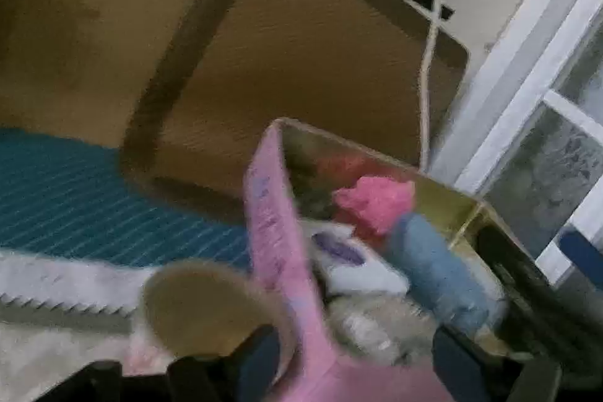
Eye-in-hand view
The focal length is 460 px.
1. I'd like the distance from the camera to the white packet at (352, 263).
The depth is 37.6 centimeters.
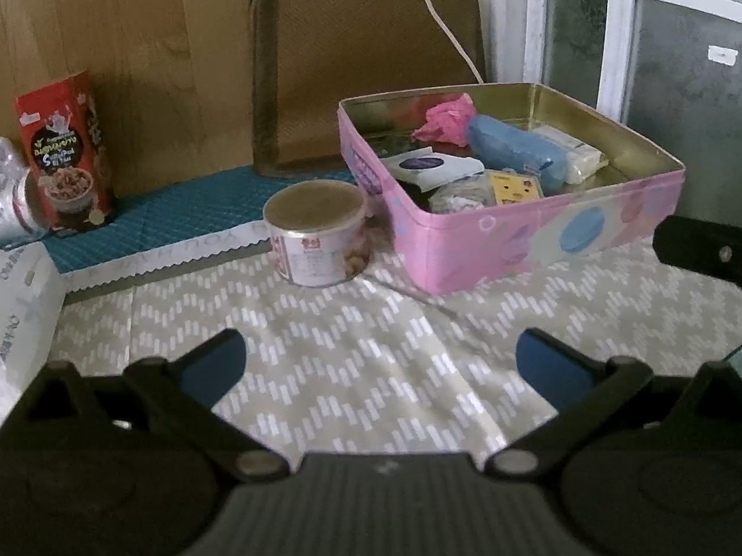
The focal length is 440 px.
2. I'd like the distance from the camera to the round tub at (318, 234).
The depth is 31.5 centimeters.
